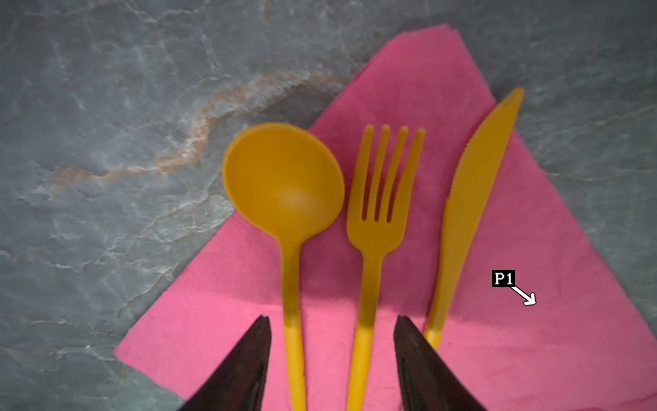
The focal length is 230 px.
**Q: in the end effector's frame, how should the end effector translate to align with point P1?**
Right: 8.5 centimeters, up: 0.7 centimeters

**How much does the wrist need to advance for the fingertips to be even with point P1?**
0.5 centimeters

